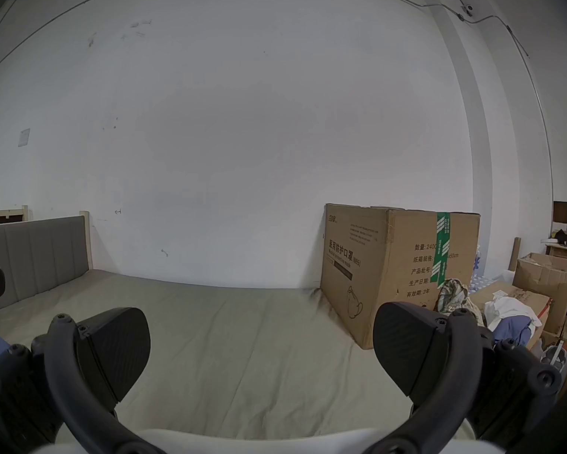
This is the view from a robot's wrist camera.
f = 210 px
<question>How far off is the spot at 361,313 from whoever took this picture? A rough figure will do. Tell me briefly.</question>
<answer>The depth is 72 cm.</answer>
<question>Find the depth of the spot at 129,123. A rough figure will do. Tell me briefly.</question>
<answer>Looks like 96 cm.</answer>
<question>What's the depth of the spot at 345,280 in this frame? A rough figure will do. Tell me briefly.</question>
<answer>The spot at 345,280 sits about 89 cm away.</answer>
